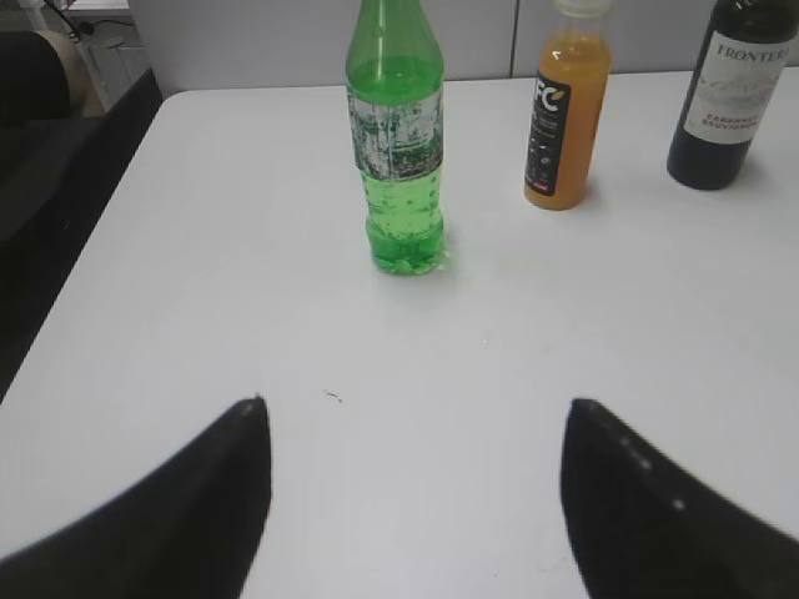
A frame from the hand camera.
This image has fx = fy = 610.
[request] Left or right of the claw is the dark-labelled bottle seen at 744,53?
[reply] For the dark-labelled bottle seen at 744,53, it's right.
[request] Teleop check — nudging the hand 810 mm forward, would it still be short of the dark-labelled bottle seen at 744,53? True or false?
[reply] false
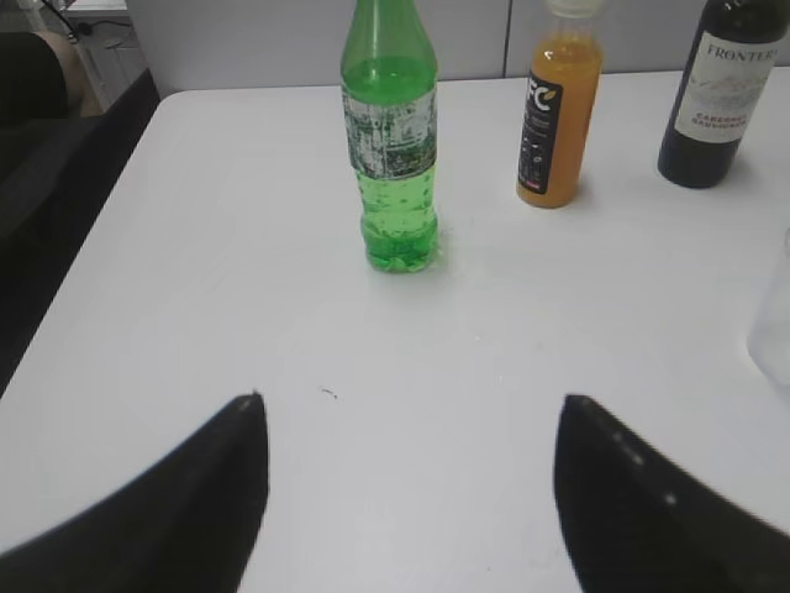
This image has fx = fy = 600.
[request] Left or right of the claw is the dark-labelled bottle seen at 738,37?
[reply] For the dark-labelled bottle seen at 738,37, it's right.
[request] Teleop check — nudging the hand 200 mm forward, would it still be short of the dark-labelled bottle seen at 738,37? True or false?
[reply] true
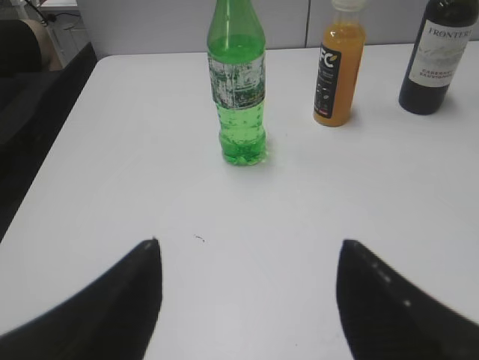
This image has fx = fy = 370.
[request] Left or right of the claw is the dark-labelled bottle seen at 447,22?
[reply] For the dark-labelled bottle seen at 447,22, it's right.
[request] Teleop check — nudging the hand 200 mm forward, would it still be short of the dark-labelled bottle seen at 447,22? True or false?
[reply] true
